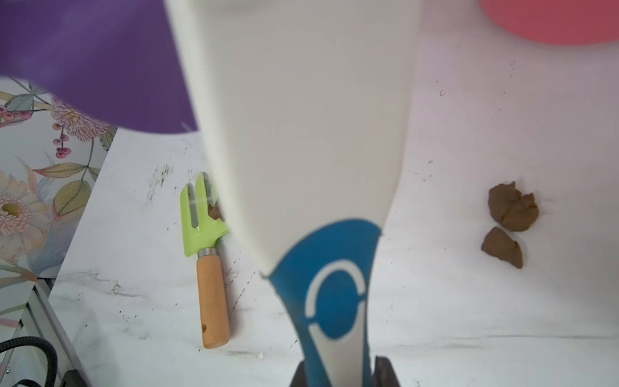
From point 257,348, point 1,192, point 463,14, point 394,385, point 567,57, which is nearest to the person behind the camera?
point 394,385

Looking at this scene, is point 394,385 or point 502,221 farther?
point 502,221

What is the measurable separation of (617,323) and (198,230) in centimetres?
34.7

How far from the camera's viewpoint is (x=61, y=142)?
0.531m

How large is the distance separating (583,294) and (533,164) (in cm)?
7.7

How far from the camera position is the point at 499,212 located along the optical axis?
18.3 centimetres

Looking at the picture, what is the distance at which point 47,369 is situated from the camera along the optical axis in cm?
45.7

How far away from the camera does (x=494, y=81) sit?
207 millimetres

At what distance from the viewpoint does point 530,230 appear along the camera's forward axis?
17.2 cm

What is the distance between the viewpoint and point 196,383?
299 mm

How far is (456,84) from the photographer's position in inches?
8.77

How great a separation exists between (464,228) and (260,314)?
189 mm

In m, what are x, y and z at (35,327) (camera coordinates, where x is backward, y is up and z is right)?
(-0.521, -0.202, -0.437)

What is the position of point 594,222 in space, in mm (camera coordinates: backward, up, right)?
(-156, -16, 165)

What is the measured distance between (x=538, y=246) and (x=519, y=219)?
0.061 ft

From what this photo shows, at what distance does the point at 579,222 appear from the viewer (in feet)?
0.524

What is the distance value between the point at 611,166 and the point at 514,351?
0.116 meters

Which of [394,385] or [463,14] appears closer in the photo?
[394,385]

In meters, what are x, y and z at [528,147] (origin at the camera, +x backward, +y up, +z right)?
(-0.184, 0.028, 0.145)

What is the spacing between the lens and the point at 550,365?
15.2 cm

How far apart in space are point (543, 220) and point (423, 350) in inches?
4.31

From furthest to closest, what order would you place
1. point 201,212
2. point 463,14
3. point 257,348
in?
point 201,212 > point 257,348 > point 463,14

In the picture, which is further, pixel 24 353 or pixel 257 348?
pixel 24 353
